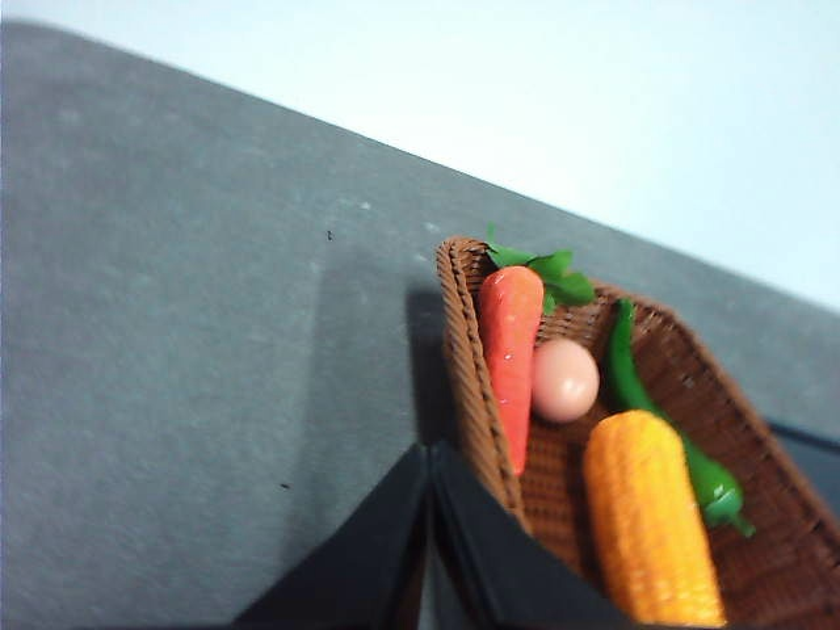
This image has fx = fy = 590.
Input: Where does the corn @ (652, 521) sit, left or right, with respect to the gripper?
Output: right
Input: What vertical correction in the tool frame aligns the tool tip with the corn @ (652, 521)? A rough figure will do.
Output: down: 100 mm
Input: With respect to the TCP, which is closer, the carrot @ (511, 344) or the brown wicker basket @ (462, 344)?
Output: the brown wicker basket
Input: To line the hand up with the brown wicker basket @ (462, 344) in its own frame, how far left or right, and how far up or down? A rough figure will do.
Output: right: 15 mm, down: 44 mm
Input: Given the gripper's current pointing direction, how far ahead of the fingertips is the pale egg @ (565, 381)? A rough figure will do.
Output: 198 mm
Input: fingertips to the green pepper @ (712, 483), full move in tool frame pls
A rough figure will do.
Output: right: 144 mm, down: 119 mm, forward: 155 mm
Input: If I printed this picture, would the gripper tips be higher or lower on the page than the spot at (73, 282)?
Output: lower
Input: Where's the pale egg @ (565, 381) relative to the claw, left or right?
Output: right
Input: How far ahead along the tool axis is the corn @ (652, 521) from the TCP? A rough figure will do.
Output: 103 mm
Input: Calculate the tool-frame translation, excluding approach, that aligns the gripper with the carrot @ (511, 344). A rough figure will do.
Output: right: 45 mm, down: 62 mm
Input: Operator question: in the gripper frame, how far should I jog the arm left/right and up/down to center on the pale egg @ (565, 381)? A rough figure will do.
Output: right: 75 mm, down: 82 mm
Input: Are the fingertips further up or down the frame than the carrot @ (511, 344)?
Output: down
